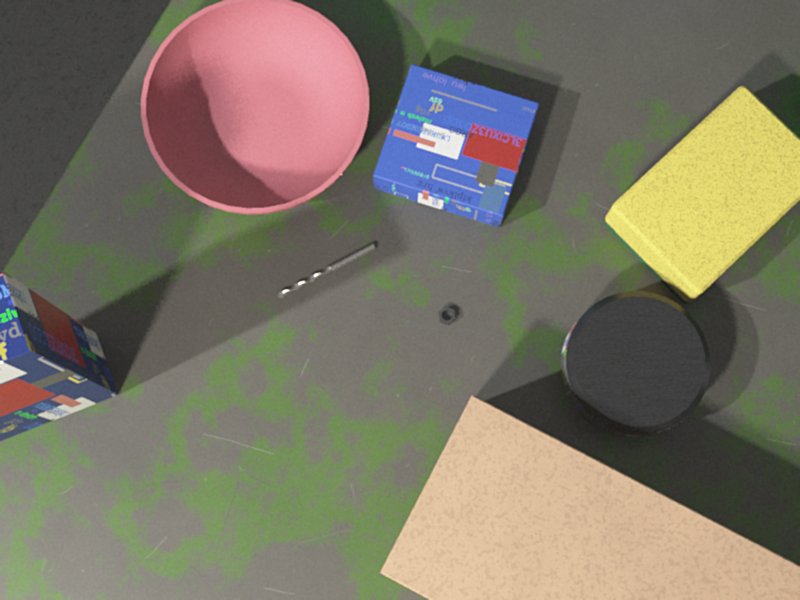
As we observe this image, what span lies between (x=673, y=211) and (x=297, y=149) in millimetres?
235

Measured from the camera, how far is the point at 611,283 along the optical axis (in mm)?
772

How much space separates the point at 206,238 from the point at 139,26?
3.073 ft

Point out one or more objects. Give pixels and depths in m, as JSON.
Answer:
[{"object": "sponge", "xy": [711, 195], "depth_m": 0.744}]

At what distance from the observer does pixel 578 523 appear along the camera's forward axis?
2.216 feet

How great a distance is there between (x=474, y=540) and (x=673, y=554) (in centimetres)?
10.8

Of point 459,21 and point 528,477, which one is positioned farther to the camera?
point 459,21

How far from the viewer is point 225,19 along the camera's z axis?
775mm

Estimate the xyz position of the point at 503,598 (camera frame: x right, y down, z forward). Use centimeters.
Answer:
(5.6, 16.0, 66.8)

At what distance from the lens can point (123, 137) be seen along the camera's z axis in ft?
2.594

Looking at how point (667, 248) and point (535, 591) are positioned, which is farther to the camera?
point (667, 248)

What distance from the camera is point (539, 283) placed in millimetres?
772

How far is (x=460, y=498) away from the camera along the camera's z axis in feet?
2.225

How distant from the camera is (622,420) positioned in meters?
0.721

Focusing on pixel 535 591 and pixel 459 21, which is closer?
pixel 535 591

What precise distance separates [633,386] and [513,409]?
0.250ft

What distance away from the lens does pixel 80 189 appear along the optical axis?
0.784 meters

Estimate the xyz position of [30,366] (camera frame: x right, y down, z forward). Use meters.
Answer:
(-0.181, 0.033, 0.609)
